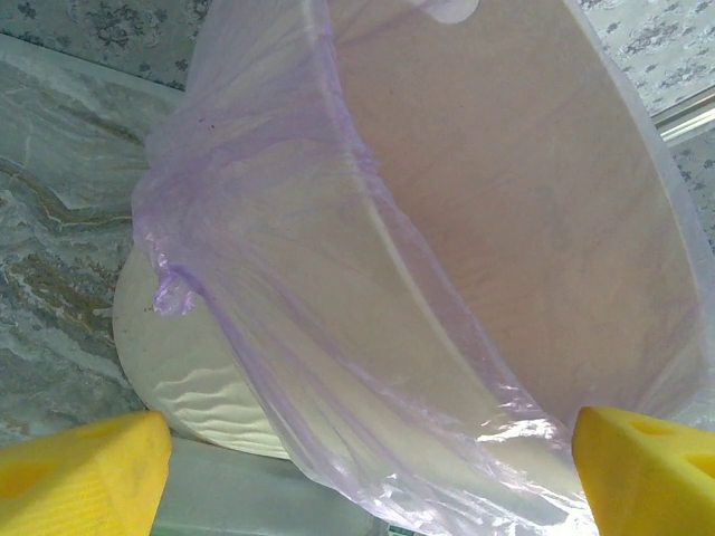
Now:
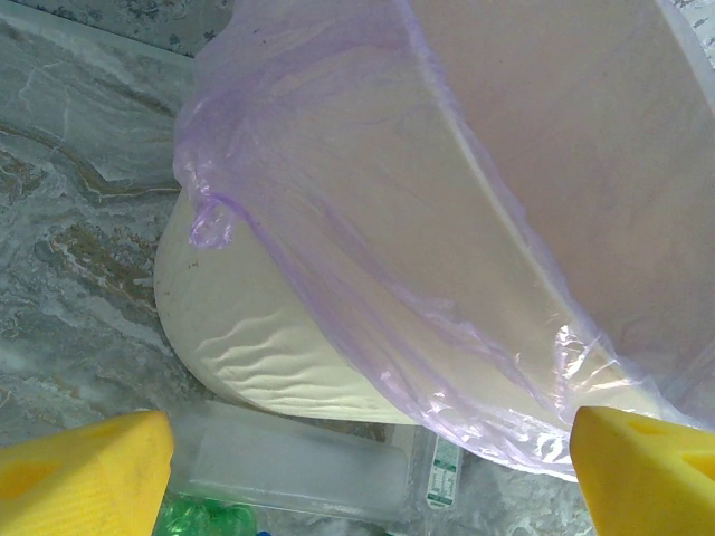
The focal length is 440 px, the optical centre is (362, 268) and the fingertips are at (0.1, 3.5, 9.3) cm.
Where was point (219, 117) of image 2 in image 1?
[174, 195]
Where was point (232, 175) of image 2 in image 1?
[189, 251]
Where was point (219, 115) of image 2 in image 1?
[174, 193]
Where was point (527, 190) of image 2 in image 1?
[487, 229]
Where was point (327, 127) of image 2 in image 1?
[273, 214]
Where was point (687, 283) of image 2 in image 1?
[634, 325]
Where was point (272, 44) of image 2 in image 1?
[219, 129]
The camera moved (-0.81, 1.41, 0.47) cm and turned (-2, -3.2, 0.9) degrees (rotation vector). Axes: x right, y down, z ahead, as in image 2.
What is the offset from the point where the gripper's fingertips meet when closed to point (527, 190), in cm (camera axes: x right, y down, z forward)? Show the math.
In image 1: (487, 229)
Lens distortion: small
Without the rotation = (487, 229) rotated by (2, 3.2, -0.9) degrees = (514, 210)
Parallax in y = 210 - 190 = 20 px
Pixels from centre = 210 - 268 = -58 px
Depth = (focal length * move down - pixels from centre * move ahead) / parallax = (440 * 1.41 - (-58) * 0.47) / 20 = (620.4 - (-27.26)) / 20 = 647.66 / 20 = 32.4 cm
Right of the camera = (x - centre x) * depth / focal length = (527 - 362) * 32.4 / 440 = 12.2 cm
Down from the camera = (y - centre y) * depth / focal length = (190 - 268) * 32.4 / 440 = -5.7 cm
Offset = (right, down, depth) - fingertips = (12.2, -5.7, 32.4) - (0.1, 3.5, 9.3) = (12.1, -9.2, 23.1) cm
Between the fingers? no
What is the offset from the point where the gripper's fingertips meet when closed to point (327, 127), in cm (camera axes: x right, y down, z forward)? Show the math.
In image 1: (273, 214)
Lens distortion: small
Without the rotation = (273, 214) rotated by (2, 3.2, -0.9) degrees = (297, 200)
Parallax in y = 200 - 127 = 73 px
Pixels from centre = 200 - 268 = -68 px
Depth = (focal length * move down - pixels from centre * move ahead) / parallax = (440 * 1.41 - (-68) * 0.47) / 73 = (620.4 - (-31.96)) / 73 = 652.36 / 73 = 8.9 cm
Right of the camera = (x - centre x) * depth / focal length = (327 - 362) * 8.9 / 440 = -0.7 cm
Down from the camera = (y - centre y) * depth / focal length = (127 - 268) * 8.9 / 440 = -2.9 cm
Offset = (right, down, depth) - fingertips = (-0.7, -2.9, 8.9) - (0.1, 3.5, 9.3) = (-0.8, -6.4, -0.4) cm
Between the fingers? no
